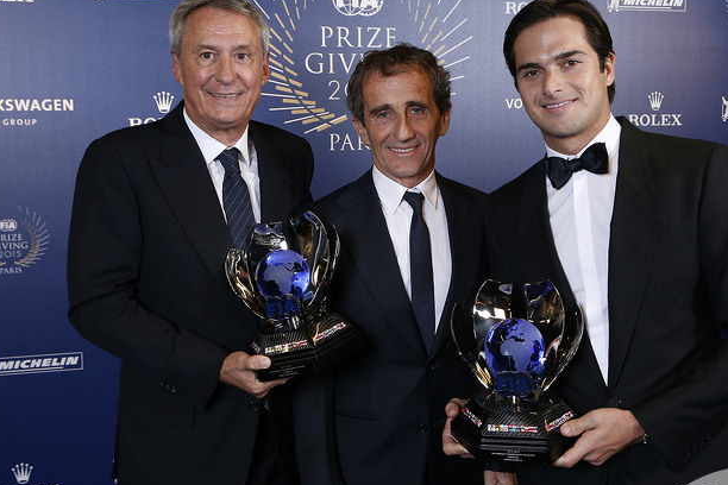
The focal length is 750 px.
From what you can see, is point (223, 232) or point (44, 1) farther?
point (44, 1)

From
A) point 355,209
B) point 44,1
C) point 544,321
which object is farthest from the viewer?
point 44,1

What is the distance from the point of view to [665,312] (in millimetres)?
1698

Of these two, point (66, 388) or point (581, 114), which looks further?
point (66, 388)

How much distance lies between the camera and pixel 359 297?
209 cm

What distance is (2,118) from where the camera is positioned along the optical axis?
128 inches

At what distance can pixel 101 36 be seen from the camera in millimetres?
3295

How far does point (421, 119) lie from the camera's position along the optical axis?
218 centimetres

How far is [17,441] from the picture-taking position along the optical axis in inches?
132

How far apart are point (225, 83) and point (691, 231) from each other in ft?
4.34

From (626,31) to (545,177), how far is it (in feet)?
7.15

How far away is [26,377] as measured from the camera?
11.0 ft

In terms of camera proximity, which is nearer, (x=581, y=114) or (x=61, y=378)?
(x=581, y=114)

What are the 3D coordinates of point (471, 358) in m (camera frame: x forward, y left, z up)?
(1.81, -0.26, -0.28)

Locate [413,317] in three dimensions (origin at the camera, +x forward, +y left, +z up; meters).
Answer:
(2.05, -0.14, -0.21)

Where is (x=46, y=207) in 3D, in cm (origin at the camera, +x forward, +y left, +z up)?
(334, 139, 15)

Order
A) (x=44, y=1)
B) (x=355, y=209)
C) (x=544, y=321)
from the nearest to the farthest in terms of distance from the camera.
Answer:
(x=544, y=321)
(x=355, y=209)
(x=44, y=1)

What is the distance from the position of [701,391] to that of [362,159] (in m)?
2.22

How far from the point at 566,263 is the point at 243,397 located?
3.26ft

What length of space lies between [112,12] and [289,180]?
4.91ft

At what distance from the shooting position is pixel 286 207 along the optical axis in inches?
90.2

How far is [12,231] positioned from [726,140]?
11.4ft

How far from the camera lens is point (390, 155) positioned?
7.05ft
